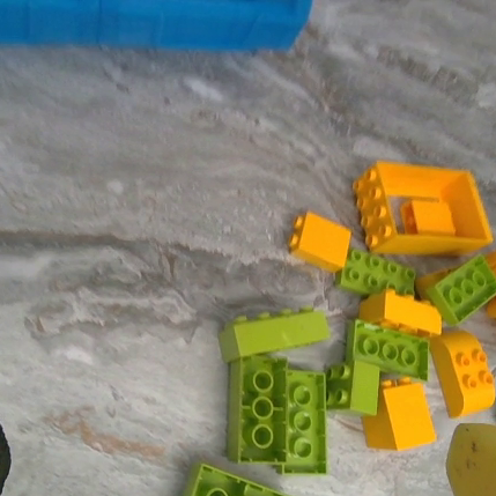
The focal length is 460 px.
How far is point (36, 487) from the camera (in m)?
0.24
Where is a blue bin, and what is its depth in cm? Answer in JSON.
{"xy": [137, 23], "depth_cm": 30.1}
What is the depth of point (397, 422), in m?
0.29
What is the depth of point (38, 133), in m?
0.30
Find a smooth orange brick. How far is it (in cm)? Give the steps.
Location: (319, 242)
Edge pixels: (293, 230), (346, 253)
Apparent size = √((346 − 293)² + (253 − 230)²) = 58 px
Real size ≈ 4.2 cm
Depth = focal length × real size ÷ apparent size = 460 × 4.2 ÷ 58 = 33.3 cm
